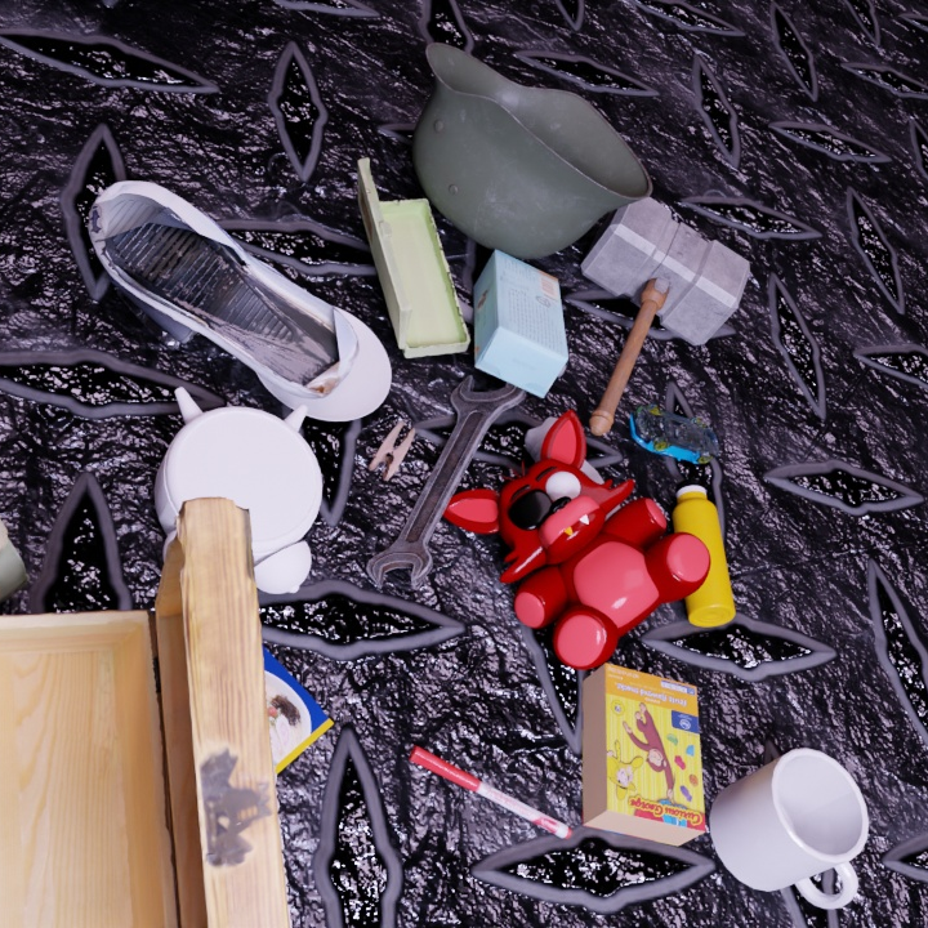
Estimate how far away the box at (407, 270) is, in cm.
114.7
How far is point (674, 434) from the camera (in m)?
1.18
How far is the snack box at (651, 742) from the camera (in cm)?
97.5
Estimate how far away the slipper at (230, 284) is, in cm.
103.5
